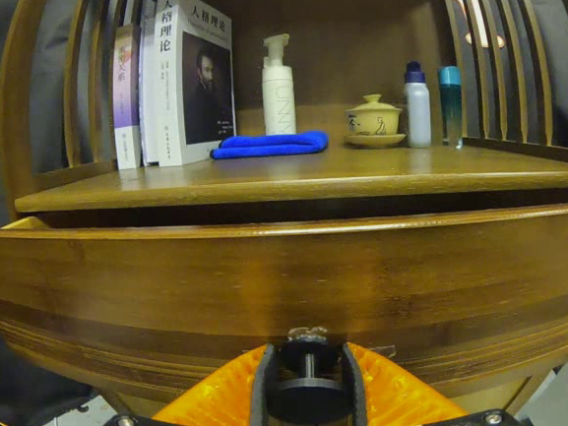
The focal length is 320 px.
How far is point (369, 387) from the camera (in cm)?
9.5
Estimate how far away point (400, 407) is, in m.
0.08
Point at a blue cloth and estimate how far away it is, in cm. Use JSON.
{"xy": [242, 146], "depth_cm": 40.3}
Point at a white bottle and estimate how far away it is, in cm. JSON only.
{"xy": [278, 75], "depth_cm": 41.3}
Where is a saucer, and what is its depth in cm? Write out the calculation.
Position in the image: (373, 141)
Opposite edges: (346, 140), (401, 140)
Size in pixels = 401 - 346 = 55 px
Physical size ≈ 7.6 cm
Distance from the camera = focal length * physical size / size in pixels = 320 * 7.6 / 55 = 44.2 cm
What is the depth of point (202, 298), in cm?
13.8
